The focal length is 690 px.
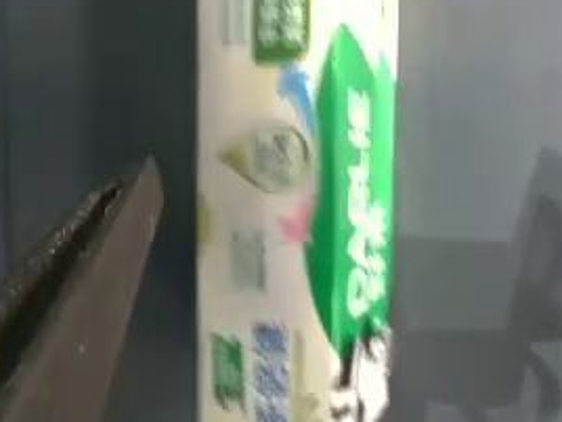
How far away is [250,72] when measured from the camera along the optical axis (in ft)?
0.561

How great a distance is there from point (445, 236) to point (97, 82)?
126 millimetres

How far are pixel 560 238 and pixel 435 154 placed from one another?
44 millimetres

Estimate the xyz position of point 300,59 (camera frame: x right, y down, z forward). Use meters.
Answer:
(0.005, -0.036, 0.167)

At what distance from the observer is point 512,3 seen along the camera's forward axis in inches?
7.52

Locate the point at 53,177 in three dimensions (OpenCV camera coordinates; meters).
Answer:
(-0.076, -0.011, 0.246)

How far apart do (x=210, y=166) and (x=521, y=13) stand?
0.323ft

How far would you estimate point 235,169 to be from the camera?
0.174m

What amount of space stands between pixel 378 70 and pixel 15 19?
132 mm

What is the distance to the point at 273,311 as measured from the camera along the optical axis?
17.3 centimetres

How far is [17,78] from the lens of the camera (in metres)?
0.248

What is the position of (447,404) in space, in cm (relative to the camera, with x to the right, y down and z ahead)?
(5.0, 5.8, 20.0)

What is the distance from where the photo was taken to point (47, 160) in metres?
0.246

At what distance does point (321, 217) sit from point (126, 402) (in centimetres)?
11.2

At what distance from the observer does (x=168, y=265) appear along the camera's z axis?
235 mm

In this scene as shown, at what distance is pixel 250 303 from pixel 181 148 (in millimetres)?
78

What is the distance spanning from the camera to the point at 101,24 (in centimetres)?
23.7

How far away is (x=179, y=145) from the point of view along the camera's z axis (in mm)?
235
